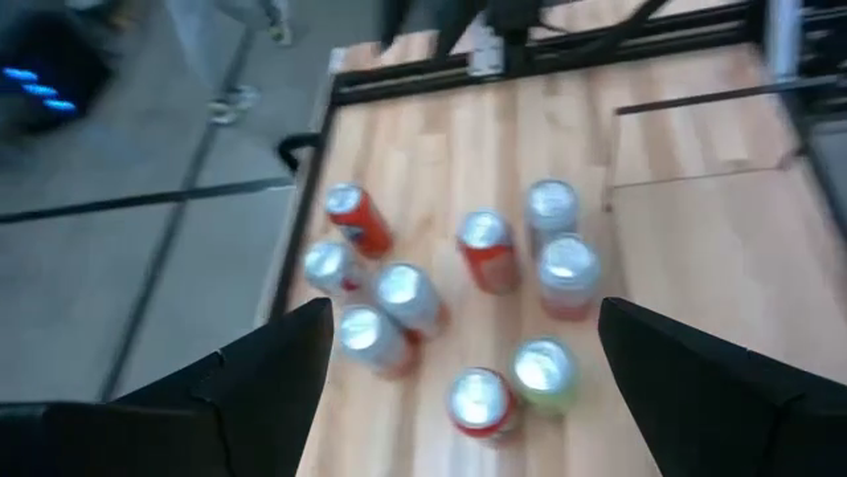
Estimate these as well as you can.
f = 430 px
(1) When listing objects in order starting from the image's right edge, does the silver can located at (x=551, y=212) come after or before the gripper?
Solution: Before
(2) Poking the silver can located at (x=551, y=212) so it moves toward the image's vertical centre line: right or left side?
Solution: Right
